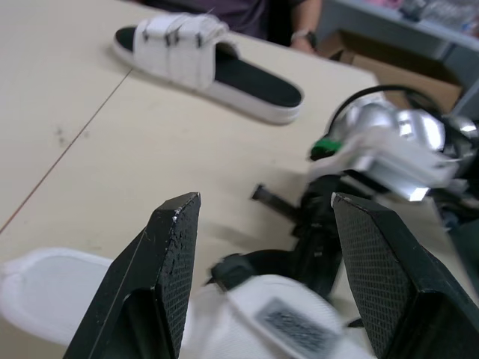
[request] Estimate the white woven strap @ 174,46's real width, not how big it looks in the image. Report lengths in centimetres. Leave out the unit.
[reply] 9.8
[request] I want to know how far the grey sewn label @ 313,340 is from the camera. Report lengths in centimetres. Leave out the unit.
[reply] 11.3
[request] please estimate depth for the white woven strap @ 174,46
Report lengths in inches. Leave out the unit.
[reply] 13.5
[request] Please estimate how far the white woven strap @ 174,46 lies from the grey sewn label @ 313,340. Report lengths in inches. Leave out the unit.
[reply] 13.2
